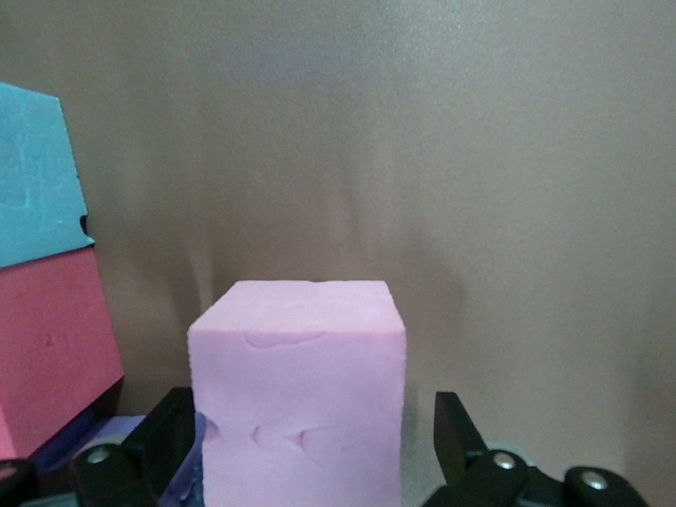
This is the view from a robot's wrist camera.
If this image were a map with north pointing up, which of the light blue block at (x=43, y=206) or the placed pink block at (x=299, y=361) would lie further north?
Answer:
the light blue block
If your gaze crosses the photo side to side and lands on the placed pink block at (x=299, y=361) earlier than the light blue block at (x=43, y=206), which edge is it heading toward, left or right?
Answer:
left
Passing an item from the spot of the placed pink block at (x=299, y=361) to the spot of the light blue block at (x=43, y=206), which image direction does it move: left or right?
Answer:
left
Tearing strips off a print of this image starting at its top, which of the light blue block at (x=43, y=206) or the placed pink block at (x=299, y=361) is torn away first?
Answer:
the light blue block
